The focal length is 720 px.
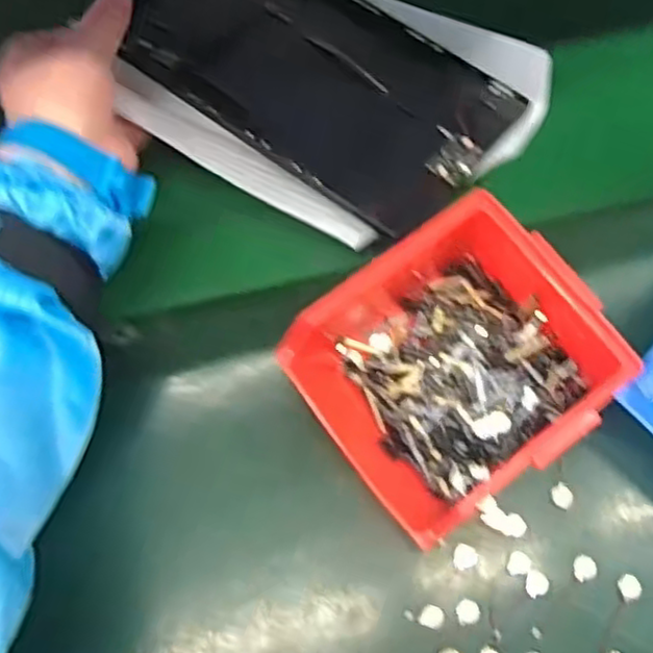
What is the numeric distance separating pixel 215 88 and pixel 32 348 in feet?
0.62

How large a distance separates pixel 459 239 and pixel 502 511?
15.1cm

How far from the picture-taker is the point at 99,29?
39.8 cm

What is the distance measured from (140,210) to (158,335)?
0.233ft

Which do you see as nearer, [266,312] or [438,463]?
[438,463]

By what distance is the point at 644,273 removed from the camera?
0.40 meters

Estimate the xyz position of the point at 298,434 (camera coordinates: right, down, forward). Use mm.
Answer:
(-12, 59, 406)

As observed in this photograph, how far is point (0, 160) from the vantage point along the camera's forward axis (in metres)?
0.35

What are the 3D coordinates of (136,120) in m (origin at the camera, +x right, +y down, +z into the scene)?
(-0.097, -0.110, 0.403)

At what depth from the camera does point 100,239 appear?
1.185 ft

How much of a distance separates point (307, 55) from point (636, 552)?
346mm

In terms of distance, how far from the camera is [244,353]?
1.363 ft

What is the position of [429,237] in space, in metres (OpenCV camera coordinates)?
(0.053, -0.045, 0.358)

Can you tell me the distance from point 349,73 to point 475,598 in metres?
0.31

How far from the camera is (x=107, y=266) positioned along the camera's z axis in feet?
1.23

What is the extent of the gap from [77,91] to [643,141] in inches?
13.91

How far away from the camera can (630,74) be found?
47.5 centimetres

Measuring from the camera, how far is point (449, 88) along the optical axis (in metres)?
0.46

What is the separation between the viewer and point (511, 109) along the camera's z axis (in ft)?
1.48
